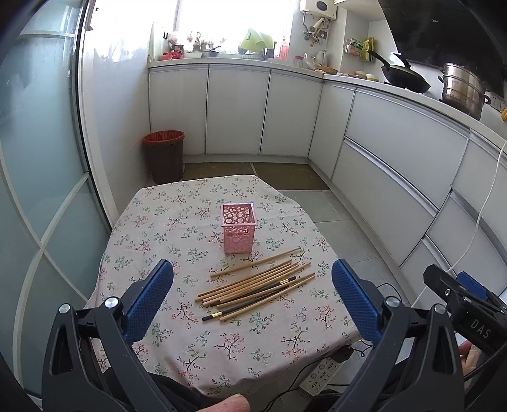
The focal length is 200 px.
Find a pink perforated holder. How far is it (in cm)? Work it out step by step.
Pixel: (238, 216)
Opposite edges: (237, 203), (241, 253)
Apparent span = sqrt((241 - 237)^2 + (253 - 203)^2) = 50 px
True span: about 11.8 cm
Distance from the camera = focal length * true span / apparent span = 200 * 11.8 / 50 = 47.2 cm
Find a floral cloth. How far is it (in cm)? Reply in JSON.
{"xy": [173, 222], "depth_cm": 52.1}
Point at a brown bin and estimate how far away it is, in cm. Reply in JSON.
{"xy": [162, 146], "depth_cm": 96.9}
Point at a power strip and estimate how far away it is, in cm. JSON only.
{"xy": [328, 368], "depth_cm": 40.4}
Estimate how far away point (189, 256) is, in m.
0.439
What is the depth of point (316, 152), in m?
1.362
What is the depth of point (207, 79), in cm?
100.3
